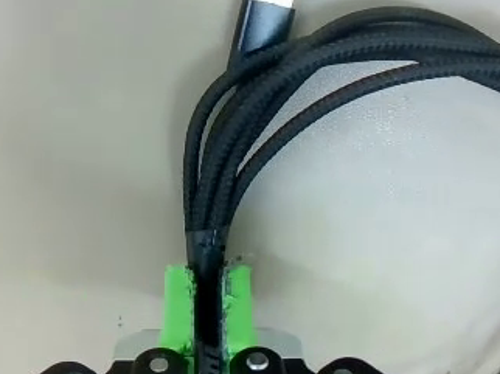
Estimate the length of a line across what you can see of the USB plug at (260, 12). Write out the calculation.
True size ≈ 1.4 cm
Edges: (241, 7), (292, 20)
Apparent size = √((292 − 241)² + (20 − 7)²) = 53 px
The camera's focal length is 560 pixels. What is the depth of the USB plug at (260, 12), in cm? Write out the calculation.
Distance = focal length × true size ÷ apparent size = 560 × 1.4 ÷ 53 = 14.8 cm
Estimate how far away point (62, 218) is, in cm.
16.3
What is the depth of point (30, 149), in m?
0.16
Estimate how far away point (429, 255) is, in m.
0.17
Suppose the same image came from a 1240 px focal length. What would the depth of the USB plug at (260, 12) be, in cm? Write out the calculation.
Distance = focal length × true size ÷ apparent size = 1240 × 1.4 ÷ 53 = 32.8 cm
